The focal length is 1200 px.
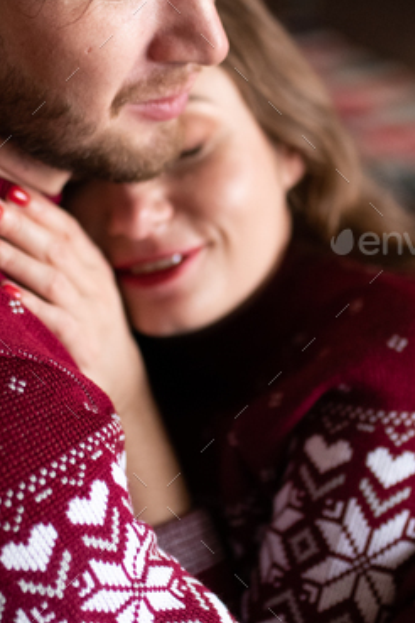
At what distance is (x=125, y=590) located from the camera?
0.77 metres

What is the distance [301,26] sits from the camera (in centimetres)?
425

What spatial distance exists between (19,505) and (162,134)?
17.0 inches

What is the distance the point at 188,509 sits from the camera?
116cm

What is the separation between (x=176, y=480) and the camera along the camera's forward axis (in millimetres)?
1166

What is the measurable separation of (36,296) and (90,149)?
0.13m

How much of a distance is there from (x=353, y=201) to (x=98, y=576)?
2.69ft

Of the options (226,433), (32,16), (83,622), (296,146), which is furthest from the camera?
(296,146)

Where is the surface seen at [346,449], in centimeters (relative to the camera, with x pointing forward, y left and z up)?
(99, -11, -11)

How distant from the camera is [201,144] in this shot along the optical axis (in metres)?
1.21

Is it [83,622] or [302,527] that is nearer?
[83,622]

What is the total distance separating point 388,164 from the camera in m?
3.28

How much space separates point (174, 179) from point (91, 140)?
0.20m

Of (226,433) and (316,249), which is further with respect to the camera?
(316,249)

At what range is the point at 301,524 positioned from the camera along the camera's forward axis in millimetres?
992

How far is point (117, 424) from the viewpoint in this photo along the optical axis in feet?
2.78

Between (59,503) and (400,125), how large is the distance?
2930 millimetres

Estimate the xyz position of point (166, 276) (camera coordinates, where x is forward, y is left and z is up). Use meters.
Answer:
(1.20, 0.04, 0.04)

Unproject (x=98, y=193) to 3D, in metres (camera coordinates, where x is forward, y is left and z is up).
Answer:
(1.20, 0.11, 0.12)

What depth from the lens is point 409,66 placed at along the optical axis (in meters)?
3.98

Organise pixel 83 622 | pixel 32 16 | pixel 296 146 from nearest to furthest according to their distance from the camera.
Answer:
pixel 83 622 → pixel 32 16 → pixel 296 146

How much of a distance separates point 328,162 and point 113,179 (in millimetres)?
425

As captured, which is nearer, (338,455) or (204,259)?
(338,455)
